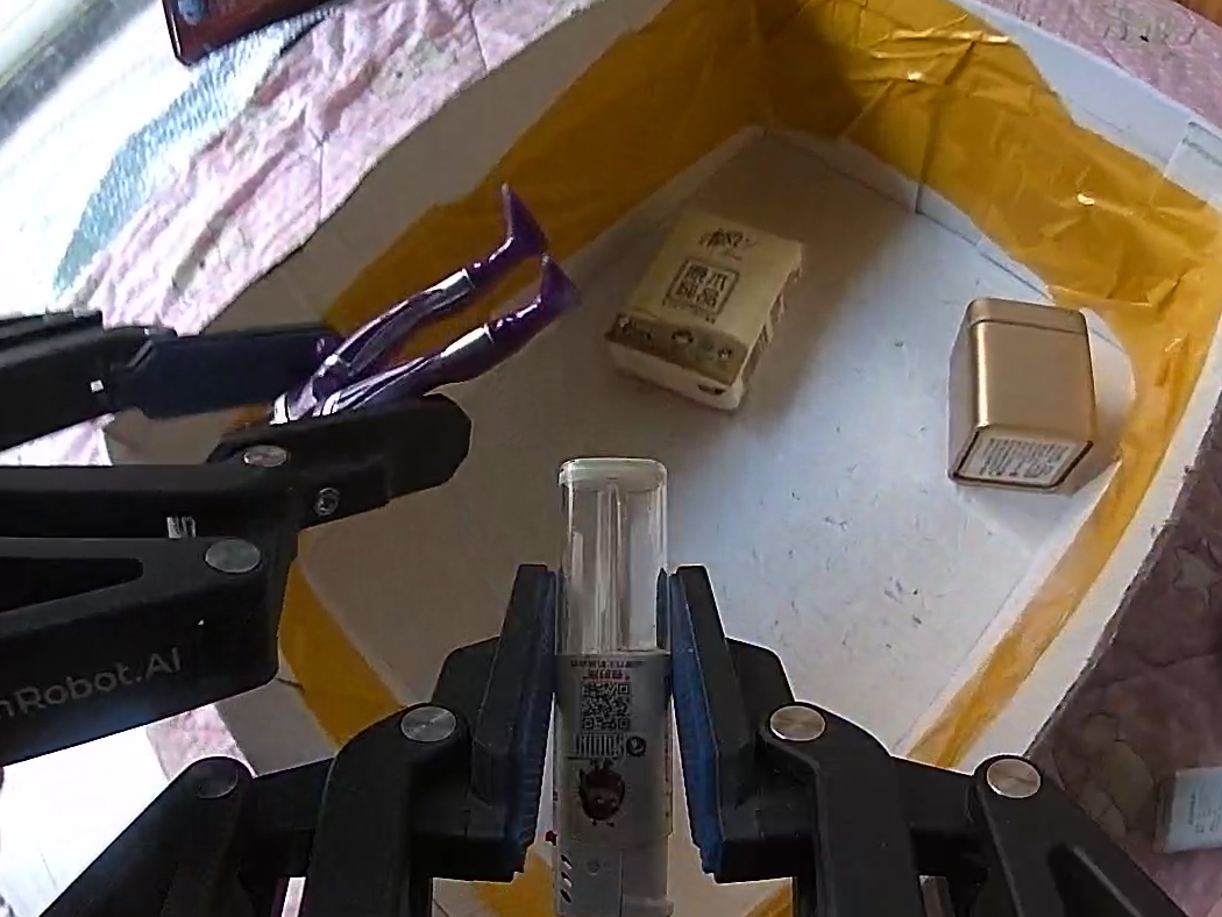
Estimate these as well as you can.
Q: For the tissue pack, is its width over 12 centimetres?
A: No.
Q: how far is it the tissue pack @ (709, 308) to the white foam box @ (1179, 428)
A: 17.4 centimetres.
Q: What's nearer the camera in this picture, the gold tin or the white foam box?
A: The white foam box.
